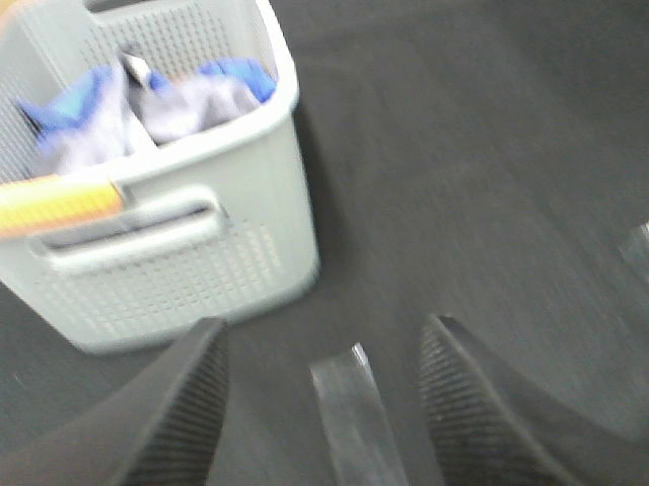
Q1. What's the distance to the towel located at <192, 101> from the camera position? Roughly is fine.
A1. 19 inches

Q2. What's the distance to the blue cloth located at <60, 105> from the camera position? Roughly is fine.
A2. 20 inches

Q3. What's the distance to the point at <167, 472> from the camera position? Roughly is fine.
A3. 3 inches

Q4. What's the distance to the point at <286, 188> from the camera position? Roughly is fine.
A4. 14 inches

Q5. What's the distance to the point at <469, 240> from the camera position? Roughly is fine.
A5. 18 inches

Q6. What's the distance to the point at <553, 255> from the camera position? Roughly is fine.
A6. 17 inches

